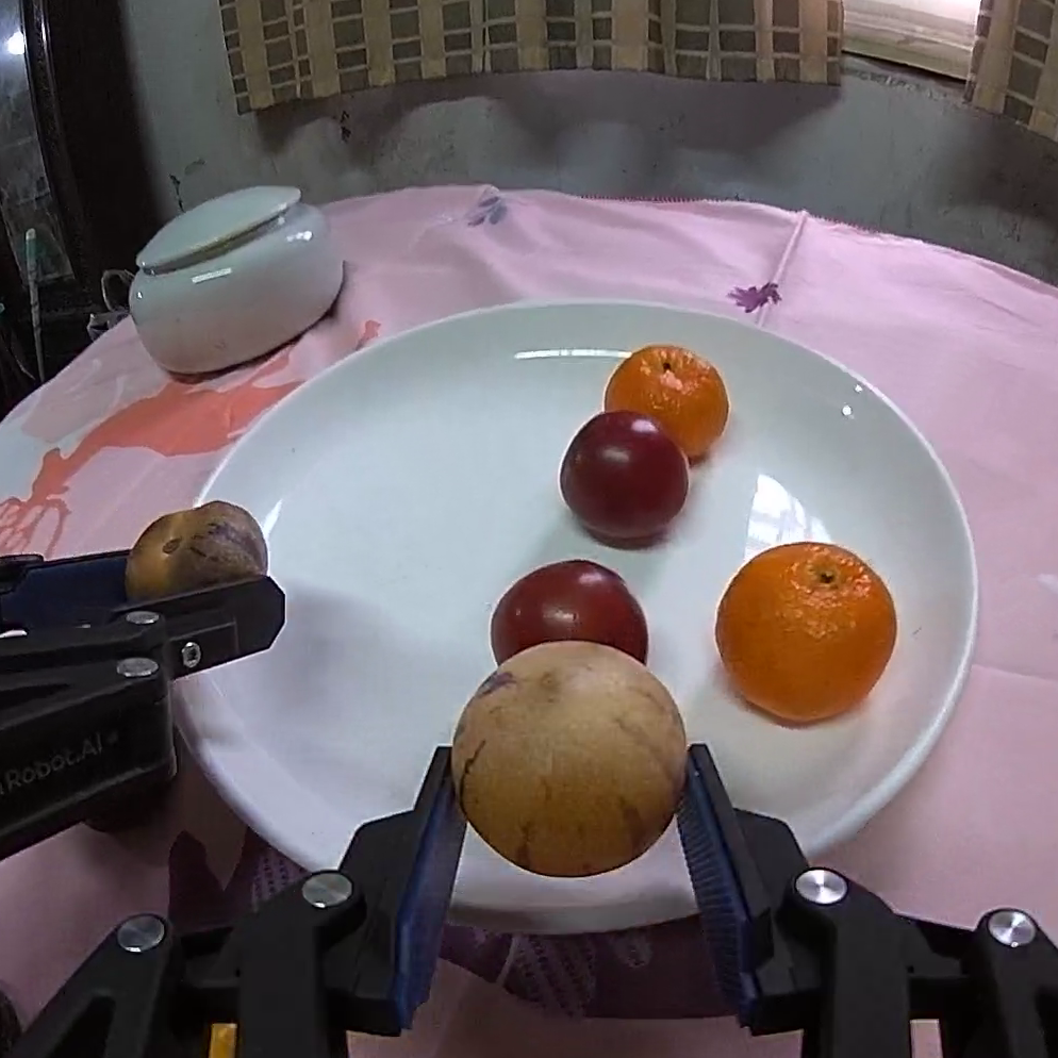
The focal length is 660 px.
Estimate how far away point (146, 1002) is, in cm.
4.9
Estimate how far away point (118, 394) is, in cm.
32.7
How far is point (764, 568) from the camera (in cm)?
15.6
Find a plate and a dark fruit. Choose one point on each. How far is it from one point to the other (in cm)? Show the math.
Plate: at (403, 482), depth: about 23.9 cm
Dark fruit: at (623, 473), depth: about 19.2 cm
Offset in the image plane: about 7.9 cm
Depth offset = 23.9 - 19.2 = 4.7 cm
Total distance = sqrt(offset in the image plane^2 + depth offset^2) = sqrt(7.9^2 + 4.7^2) = 9.2 cm
